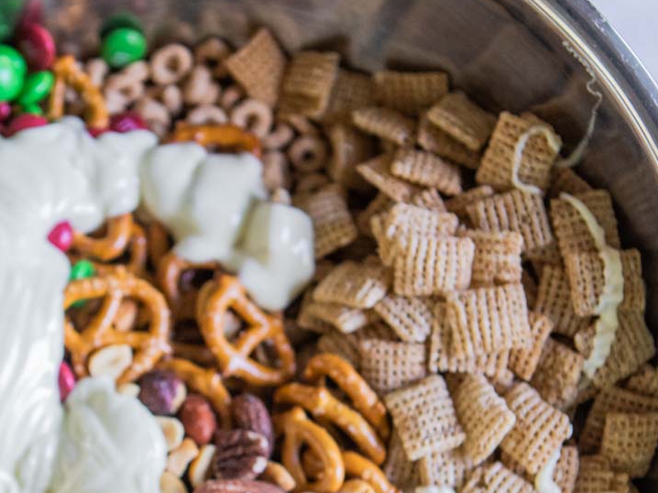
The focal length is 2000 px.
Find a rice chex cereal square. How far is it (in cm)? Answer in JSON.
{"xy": [534, 432], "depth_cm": 50.6}
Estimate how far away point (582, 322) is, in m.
0.51
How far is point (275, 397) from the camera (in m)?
0.52
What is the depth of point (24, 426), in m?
0.51
